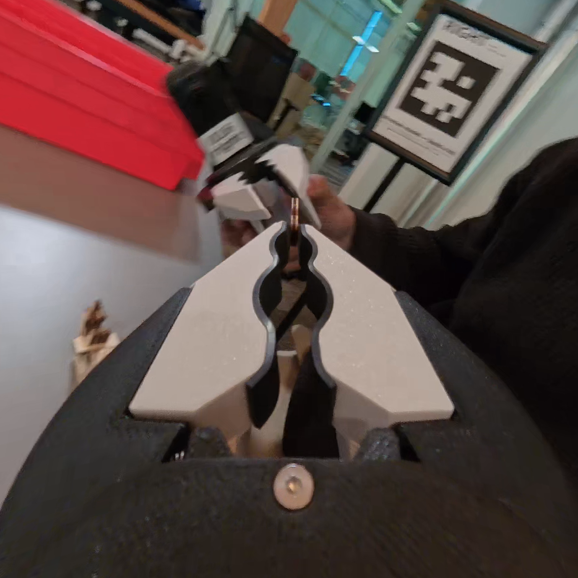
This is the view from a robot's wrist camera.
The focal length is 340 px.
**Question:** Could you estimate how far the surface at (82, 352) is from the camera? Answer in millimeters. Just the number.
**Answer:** 182

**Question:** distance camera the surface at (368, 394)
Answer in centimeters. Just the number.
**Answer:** 7

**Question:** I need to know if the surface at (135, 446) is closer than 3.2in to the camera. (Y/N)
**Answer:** Y

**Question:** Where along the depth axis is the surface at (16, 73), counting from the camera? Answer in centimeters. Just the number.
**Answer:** 30

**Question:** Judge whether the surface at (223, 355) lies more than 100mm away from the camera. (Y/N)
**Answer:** N

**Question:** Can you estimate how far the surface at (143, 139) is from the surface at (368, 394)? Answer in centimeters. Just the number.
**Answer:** 39

